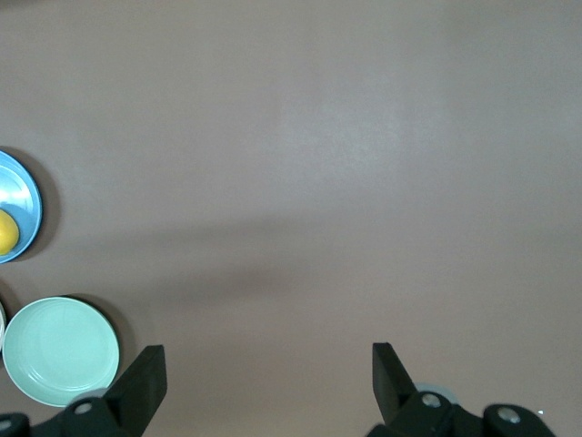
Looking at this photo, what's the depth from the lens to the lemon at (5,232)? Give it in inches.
It's roughly 22.3 inches from the lens.
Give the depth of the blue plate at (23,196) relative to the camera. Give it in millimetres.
587 millimetres.
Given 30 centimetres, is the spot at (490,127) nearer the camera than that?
No.
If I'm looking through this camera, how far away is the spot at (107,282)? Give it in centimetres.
It's about 61.7 centimetres away.
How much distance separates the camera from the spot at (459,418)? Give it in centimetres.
The depth is 10.1 centimetres.
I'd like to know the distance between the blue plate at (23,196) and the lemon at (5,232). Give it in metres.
Around 0.065 metres.
